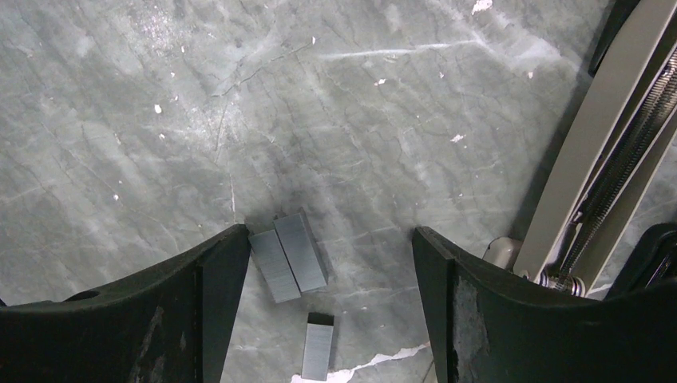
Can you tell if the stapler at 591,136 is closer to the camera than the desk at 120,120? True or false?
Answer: true
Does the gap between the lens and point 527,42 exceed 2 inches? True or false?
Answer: true
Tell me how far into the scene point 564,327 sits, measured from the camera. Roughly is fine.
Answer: 5 centimetres
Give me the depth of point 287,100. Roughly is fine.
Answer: 14 centimetres
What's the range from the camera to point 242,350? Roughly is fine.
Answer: 17 centimetres
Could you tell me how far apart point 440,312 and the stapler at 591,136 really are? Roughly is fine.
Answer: 8 centimetres
